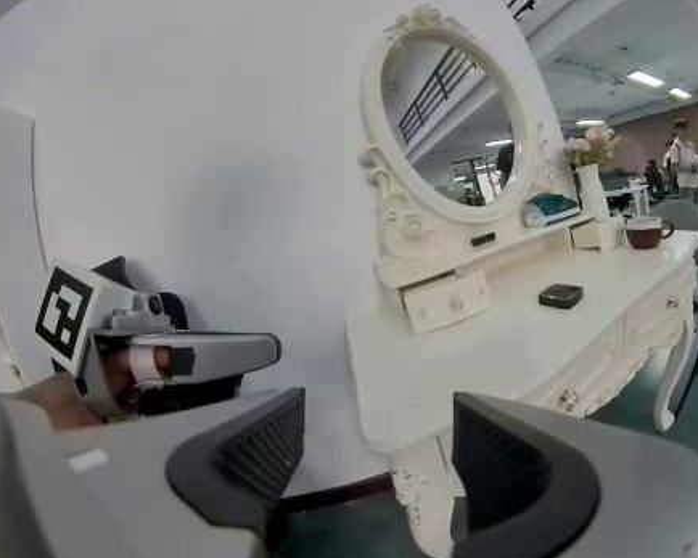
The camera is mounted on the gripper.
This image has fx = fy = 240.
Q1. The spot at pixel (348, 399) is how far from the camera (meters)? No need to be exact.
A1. 0.72m or so.

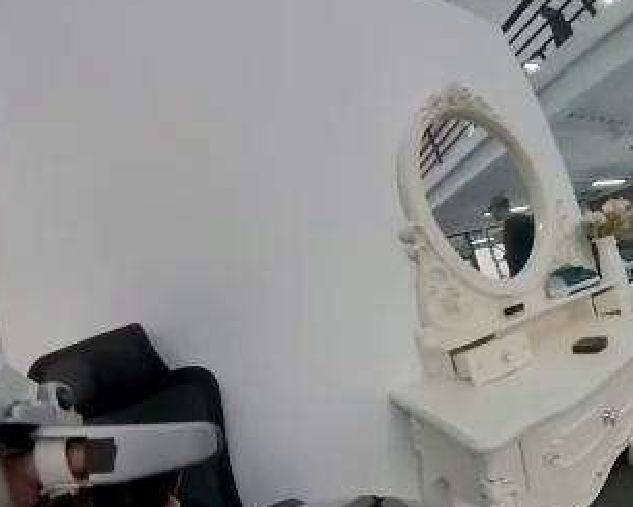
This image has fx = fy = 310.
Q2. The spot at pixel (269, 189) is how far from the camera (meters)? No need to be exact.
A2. 0.88m or so.

